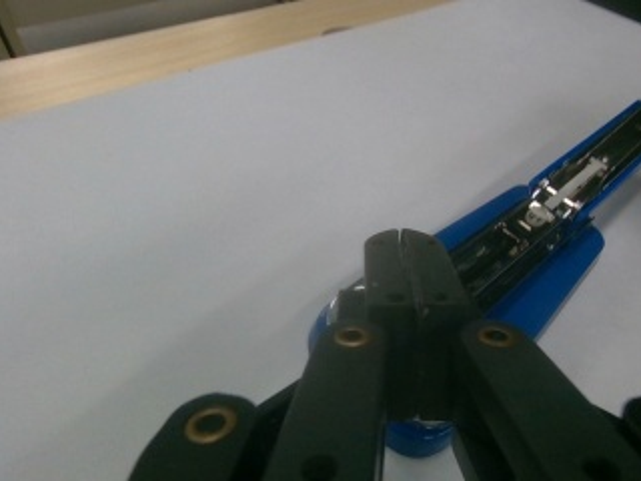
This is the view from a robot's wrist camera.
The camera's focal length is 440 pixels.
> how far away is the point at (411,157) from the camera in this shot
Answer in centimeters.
22
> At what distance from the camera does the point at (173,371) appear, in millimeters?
141
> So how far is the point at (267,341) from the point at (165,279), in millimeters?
46
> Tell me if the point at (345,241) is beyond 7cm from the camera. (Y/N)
Y
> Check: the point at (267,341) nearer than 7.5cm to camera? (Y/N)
N
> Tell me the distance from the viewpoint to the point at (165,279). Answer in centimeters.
16
